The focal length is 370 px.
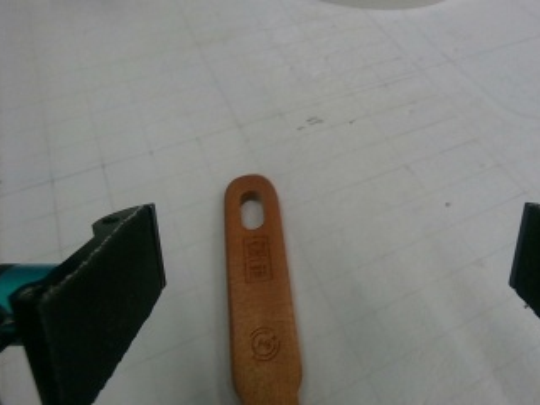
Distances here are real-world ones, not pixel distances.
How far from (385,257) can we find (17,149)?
0.616 feet

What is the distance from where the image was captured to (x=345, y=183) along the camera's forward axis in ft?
0.586

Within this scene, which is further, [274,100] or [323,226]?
[274,100]

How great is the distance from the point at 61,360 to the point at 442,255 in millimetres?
145

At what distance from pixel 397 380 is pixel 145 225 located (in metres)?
0.104

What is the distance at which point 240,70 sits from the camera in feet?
0.741

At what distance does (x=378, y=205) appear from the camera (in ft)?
0.563

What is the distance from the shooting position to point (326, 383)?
0.130 meters

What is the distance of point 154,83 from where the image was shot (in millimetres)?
219

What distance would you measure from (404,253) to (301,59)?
0.141 metres

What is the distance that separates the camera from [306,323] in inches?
5.60

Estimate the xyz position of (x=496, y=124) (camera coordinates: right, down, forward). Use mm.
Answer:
(131, -45, 201)

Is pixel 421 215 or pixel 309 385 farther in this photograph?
pixel 421 215

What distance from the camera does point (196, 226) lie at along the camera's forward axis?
168mm

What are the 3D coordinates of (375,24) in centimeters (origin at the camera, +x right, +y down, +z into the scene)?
(7.5, -12.7, 25.5)

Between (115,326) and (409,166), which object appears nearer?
(115,326)

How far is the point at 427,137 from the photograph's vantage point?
0.195m
